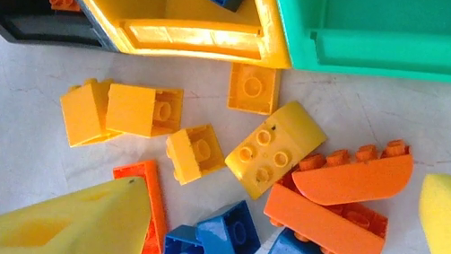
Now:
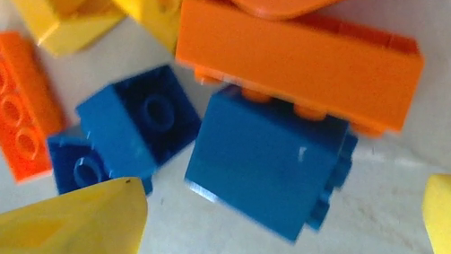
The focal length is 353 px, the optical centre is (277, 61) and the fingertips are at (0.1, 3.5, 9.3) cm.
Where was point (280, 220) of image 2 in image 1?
out of view
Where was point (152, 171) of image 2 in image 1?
out of view
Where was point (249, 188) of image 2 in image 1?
out of view
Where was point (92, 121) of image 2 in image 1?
[205, 233]
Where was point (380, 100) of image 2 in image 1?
out of view
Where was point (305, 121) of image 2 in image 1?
out of view
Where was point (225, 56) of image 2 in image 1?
[290, 216]
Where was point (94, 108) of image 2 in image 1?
[209, 225]
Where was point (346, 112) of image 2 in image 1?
out of view
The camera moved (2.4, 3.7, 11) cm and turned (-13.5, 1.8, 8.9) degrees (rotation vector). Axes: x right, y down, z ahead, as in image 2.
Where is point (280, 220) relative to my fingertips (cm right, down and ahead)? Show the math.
In image 1: out of view, so can't triangulate
Estimated depth ≈ 10.0 cm
Right of the camera = (x - centre x) × depth / focal length = (280 - 277) × 10.0 / 353 = 0.1 cm
Down from the camera = (y - centre y) × depth / focal length = (220 - 61) × 10.0 / 353 = 4.5 cm
Offset = (right, down, depth) - fingertips = (0.1, 4.5, 10.0) - (0.1, 3.5, 9.3) = (0.0, 1.0, 0.7) cm
Is that point where the fingertips would close? maybe
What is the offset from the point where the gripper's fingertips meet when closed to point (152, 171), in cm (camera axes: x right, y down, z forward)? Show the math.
In image 1: out of view, so can't triangulate
Estimated depth ≈ 11.1 cm
Right of the camera = (x - centre x) × depth / focal length = (152 - 277) × 11.1 / 353 = -3.9 cm
Down from the camera = (y - centre y) × depth / focal length = (171 - 61) × 11.1 / 353 = 3.5 cm
Offset = (right, down, depth) - fingertips = (-3.9, 3.5, 11.1) - (0.1, 3.5, 9.3) = (-4.0, 0.0, 1.8) cm
Is that point where the fingertips would close? no
